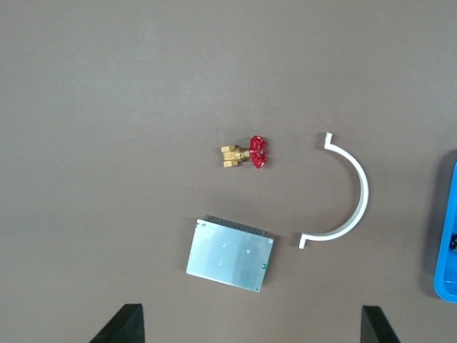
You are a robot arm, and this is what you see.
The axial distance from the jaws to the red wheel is 425 mm.
